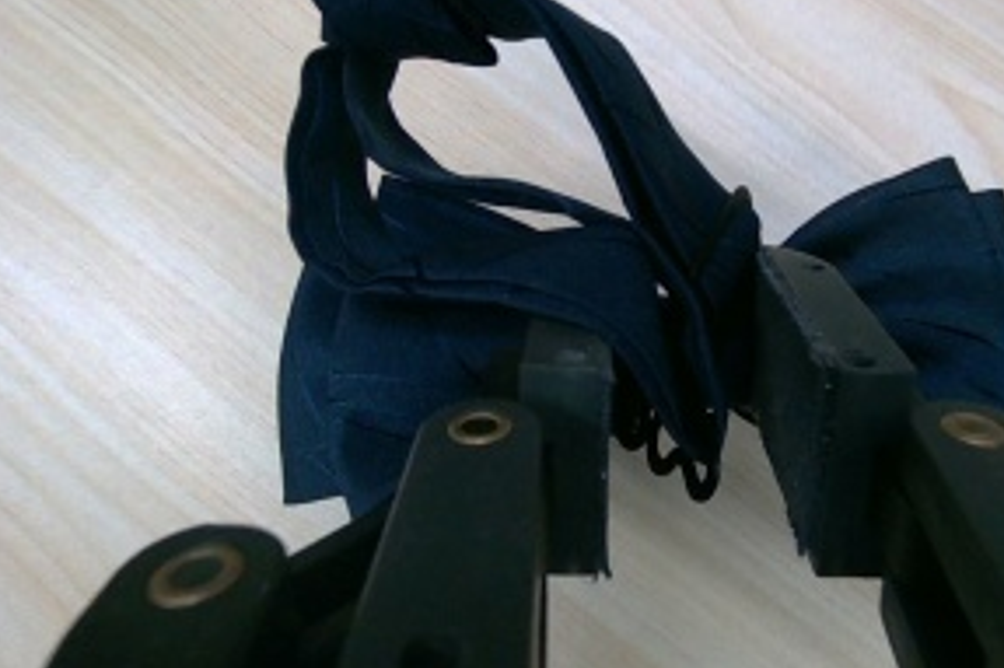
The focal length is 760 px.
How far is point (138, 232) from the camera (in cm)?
17.5
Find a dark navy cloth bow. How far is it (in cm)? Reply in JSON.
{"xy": [432, 274], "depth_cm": 10.3}
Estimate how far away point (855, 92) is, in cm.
18.9
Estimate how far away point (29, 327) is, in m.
0.171
